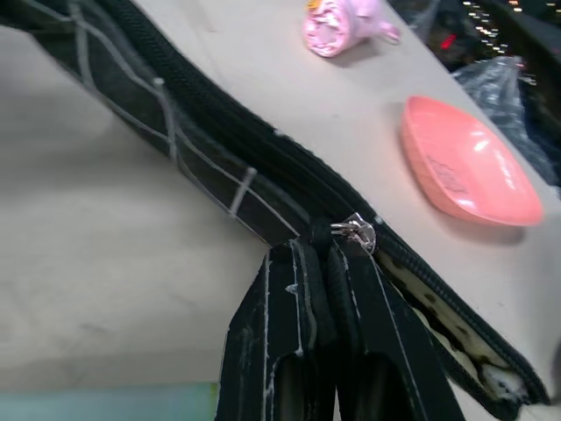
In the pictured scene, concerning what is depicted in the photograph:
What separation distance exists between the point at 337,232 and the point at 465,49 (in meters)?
0.935

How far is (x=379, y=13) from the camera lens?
0.393 meters

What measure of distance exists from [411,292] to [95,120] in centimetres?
19.2

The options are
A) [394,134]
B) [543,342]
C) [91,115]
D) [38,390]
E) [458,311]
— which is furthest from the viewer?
[394,134]

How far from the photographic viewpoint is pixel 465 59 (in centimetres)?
81.2

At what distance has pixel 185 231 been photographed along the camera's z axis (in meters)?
0.187

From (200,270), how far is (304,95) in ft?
0.676

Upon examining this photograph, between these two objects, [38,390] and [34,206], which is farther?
[34,206]

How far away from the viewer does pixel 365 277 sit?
0.070 metres

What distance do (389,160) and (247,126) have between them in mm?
247

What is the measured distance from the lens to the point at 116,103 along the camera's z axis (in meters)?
0.122

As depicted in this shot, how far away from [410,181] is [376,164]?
0.038 metres

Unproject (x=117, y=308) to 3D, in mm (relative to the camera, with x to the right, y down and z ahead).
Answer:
(-71, 43, 152)

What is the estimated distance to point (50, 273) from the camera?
0.488 ft

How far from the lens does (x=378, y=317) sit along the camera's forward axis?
0.061 metres

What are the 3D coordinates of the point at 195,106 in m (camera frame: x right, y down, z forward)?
(-0.025, -0.032, 0.105)

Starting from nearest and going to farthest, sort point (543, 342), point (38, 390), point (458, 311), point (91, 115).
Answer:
point (458, 311) < point (38, 390) < point (91, 115) < point (543, 342)

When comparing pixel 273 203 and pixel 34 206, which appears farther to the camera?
pixel 34 206

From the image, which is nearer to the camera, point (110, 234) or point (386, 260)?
point (386, 260)

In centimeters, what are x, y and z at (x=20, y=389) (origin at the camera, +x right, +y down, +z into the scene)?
(-9.3, 6.5, 12.3)

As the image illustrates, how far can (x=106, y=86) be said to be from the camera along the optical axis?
0.117 meters

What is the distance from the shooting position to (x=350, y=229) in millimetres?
94

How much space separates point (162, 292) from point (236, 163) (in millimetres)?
90
